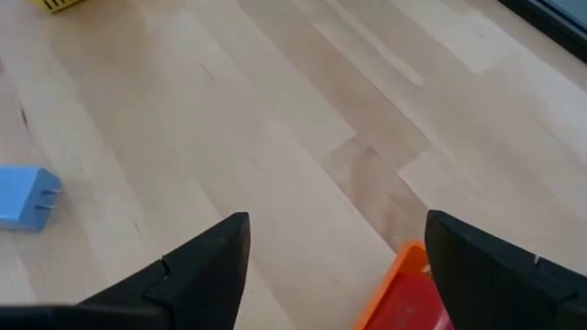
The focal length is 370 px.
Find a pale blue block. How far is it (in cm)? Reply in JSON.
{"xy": [7, 194], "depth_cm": 27.4}
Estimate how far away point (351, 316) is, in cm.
26.5
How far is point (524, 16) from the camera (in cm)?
39.7
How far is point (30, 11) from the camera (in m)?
0.397
